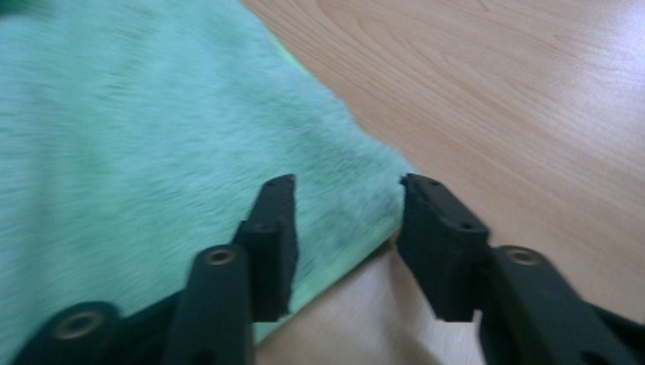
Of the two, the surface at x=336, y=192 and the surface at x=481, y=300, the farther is the surface at x=336, y=192.
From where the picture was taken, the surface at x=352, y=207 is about 3.8 inches away.
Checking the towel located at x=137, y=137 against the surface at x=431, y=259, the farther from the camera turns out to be the towel located at x=137, y=137.
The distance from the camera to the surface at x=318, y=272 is 3.6 inches.
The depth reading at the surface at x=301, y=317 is 4.2 inches.
